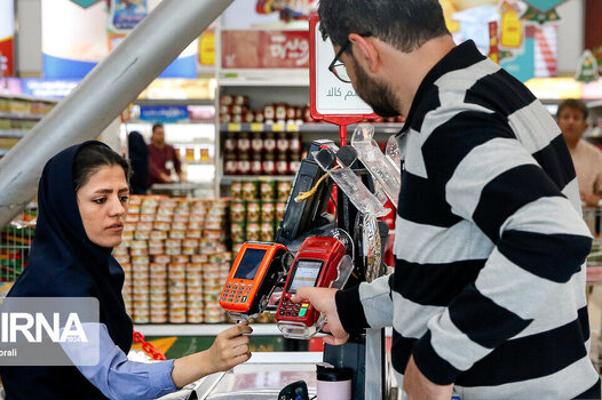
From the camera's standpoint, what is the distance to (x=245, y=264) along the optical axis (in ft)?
5.90

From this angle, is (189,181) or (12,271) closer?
(12,271)

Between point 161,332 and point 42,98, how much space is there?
7069 millimetres

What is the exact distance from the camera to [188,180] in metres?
12.0

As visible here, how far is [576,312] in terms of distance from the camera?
4.53 feet

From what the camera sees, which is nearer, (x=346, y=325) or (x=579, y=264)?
(x=579, y=264)

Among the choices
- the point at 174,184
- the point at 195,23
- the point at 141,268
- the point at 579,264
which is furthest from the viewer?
the point at 174,184

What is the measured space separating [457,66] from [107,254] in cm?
125

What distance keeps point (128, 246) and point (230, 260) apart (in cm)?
59

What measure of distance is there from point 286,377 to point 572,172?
4.14 ft

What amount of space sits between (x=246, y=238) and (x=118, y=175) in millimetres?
2781

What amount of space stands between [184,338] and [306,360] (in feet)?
6.82

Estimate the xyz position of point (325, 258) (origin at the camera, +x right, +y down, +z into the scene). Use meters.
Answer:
(0.05, 0.12, 1.75)

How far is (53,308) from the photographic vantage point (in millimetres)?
2039

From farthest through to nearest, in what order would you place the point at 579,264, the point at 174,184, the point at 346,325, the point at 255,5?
the point at 255,5, the point at 174,184, the point at 346,325, the point at 579,264

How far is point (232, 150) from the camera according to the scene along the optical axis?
7.00 meters

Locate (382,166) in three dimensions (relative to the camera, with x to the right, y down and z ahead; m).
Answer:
(0.18, -0.08, 1.86)

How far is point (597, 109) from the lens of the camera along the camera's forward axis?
11.4m

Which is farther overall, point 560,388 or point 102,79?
point 102,79

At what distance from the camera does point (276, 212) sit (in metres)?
5.08

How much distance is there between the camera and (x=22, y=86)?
46.9ft

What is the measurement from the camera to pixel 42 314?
2076 mm

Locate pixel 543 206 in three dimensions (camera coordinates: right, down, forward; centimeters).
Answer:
(36, 1, 121)
